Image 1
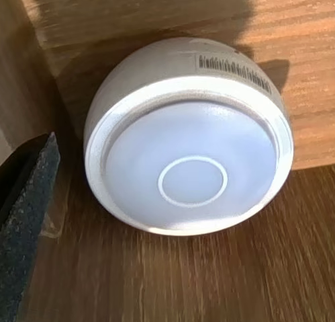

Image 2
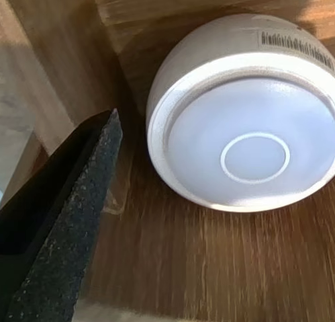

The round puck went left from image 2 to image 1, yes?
Yes.
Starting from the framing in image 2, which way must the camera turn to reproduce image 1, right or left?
Right.
